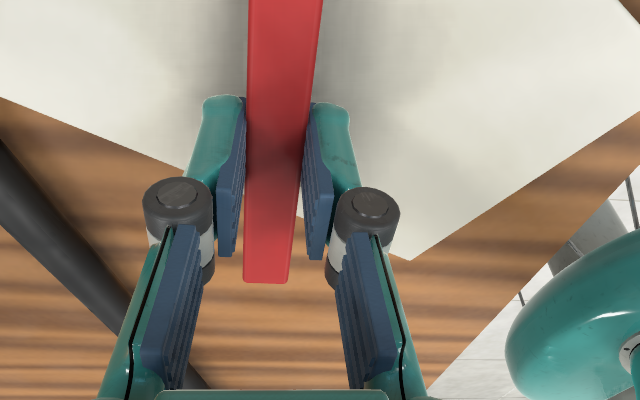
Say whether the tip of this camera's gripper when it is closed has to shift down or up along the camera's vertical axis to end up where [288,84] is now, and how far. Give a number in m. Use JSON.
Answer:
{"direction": "up", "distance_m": 0.019}

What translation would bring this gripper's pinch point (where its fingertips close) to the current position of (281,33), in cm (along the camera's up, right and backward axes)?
(3.0, 0.4, 2.2)

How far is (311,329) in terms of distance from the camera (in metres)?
0.361

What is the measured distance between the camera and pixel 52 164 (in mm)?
211

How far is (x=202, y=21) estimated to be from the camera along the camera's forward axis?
0.135m

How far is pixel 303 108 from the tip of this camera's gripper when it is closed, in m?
0.018

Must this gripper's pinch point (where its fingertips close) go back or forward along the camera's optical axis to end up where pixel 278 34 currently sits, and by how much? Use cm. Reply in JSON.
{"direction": "back", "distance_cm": 2.2}

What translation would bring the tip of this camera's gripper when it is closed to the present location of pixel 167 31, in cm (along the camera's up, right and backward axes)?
(3.9, -3.3, -0.2)

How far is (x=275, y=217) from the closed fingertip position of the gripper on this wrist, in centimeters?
2.7

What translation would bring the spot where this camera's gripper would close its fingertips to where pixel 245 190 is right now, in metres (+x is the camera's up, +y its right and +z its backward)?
(-0.009, -0.011, -0.012)

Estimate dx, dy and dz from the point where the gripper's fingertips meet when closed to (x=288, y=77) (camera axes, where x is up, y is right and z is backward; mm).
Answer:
(21, 5, 14)

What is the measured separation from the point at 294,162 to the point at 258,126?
1.7 centimetres

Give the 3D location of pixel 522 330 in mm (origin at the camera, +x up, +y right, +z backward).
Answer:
(-180, 280, -626)

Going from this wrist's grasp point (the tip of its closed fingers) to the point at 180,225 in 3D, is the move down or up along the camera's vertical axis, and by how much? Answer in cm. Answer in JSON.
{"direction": "down", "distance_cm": 1.7}

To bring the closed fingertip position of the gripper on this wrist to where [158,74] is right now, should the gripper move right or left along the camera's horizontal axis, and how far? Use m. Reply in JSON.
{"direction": "left", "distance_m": 0.039}

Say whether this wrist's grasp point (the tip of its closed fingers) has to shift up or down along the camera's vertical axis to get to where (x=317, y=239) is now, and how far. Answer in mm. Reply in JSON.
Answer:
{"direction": "down", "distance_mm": 22}

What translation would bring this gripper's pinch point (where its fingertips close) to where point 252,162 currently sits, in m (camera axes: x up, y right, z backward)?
(0.000, -0.007, -0.004)

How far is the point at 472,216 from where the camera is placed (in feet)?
0.706

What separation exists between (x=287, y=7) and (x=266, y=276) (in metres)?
0.102

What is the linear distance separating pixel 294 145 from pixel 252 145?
1.2 centimetres
